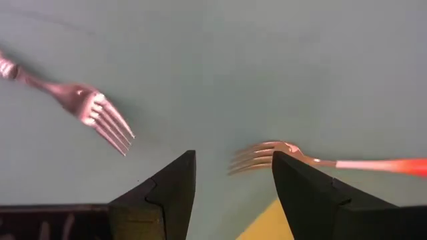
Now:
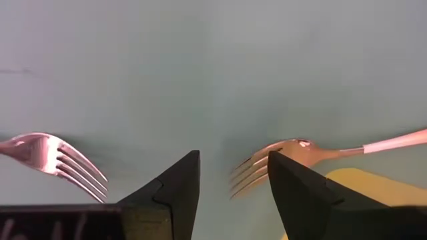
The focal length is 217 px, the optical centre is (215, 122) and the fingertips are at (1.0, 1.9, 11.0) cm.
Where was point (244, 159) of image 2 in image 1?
[242, 148]
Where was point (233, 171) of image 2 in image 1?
[233, 153]
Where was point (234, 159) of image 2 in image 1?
[233, 146]
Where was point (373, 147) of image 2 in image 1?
[345, 164]
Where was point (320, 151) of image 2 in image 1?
[302, 156]
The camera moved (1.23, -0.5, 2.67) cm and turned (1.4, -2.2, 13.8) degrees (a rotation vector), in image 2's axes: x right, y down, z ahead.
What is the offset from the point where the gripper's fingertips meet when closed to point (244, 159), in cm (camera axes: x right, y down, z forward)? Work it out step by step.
In image 1: (242, 148)
Lens distortion: small, but there's too little parallax to triangulate reliably
Estimated depth ≈ 12.2 cm
Right of the camera = (x - centre x) · depth / focal length = (244 - 215) · 12.2 / 217 = 1.6 cm
Down from the camera = (y - centre y) · depth / focal length = (159 - 122) · 12.2 / 217 = 2.1 cm
From the fingertips = (right, down, depth) - fingertips = (1.6, 2.1, 12.2) - (1.0, 1.9, 11.0) = (0.6, 0.2, 1.2) cm
Between the fingers? maybe
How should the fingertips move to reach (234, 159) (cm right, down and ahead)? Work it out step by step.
In image 1: (233, 146)
Lens distortion: small
Without the rotation = (233, 146) rotated by (-1.4, 2.2, -13.8) degrees = (247, 145)
Shift in y = 145 - 159 = -14 px
Pixels from centre = 145 - 122 = 23 px
Depth = (focal length · move down - pixels from centre · move ahead) / shift = (217 · (-0.5) - 23 · 2.67) / (-14) = (-108.5 - 61.41) / (-14) = -169.91 / (-14) = 12.1 cm
Right of the camera = (x - centre x) · depth / focal length = (234 - 215) · 12.1 / 217 = 1.1 cm
Down from the camera = (y - centre y) · depth / focal length = (159 - 122) · 12.1 / 217 = 2.1 cm
From the fingertips = (right, down, depth) - fingertips = (1.1, 2.1, 12.1) - (1.0, 1.9, 11.0) = (0.1, 0.2, 1.1) cm
Between the fingers? maybe
